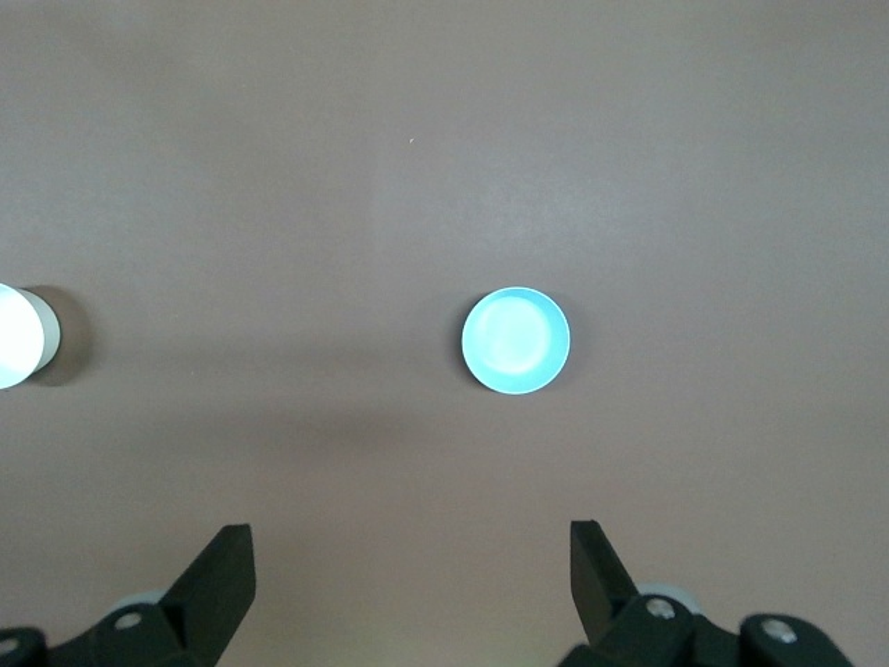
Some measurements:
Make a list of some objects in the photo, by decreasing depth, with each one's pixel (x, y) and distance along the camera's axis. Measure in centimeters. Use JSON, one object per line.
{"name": "light blue cup", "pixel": [516, 341], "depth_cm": 63.5}
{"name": "white cup", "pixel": [29, 330], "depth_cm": 59.3}

